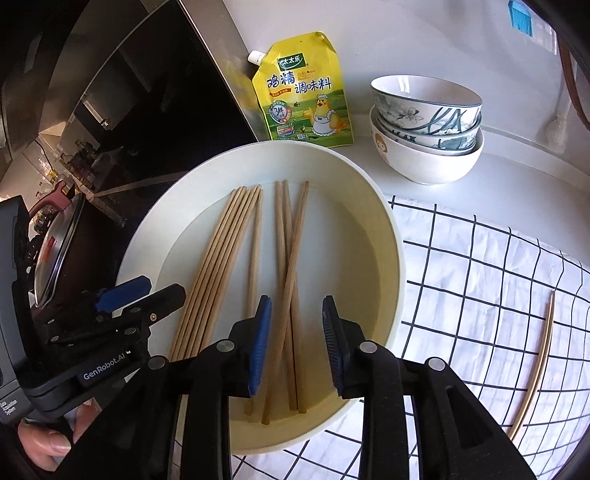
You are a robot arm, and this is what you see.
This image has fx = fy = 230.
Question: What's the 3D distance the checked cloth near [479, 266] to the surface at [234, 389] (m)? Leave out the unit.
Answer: 0.234

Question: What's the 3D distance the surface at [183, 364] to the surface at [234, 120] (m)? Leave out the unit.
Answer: 0.292

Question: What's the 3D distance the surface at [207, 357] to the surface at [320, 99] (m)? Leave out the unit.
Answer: 0.311

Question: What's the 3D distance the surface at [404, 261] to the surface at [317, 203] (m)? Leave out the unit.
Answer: 0.128

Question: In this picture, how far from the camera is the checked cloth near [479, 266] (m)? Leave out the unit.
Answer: 0.173

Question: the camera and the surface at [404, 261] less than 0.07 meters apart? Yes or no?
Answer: No.

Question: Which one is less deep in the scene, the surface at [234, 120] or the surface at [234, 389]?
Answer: surface at [234, 389]

